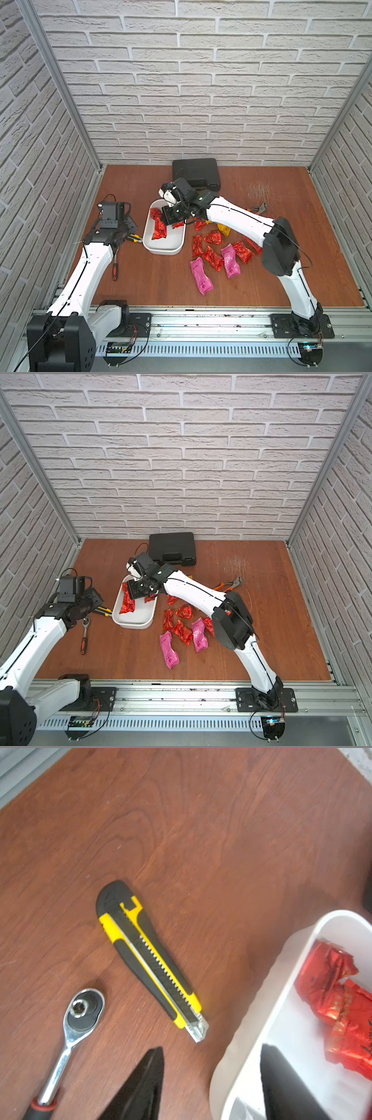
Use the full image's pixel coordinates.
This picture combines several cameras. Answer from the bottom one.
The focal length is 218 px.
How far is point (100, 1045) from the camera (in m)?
0.196
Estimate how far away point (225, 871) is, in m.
0.264
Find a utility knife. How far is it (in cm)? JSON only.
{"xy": [149, 963], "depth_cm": 20.6}
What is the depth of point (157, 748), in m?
0.264
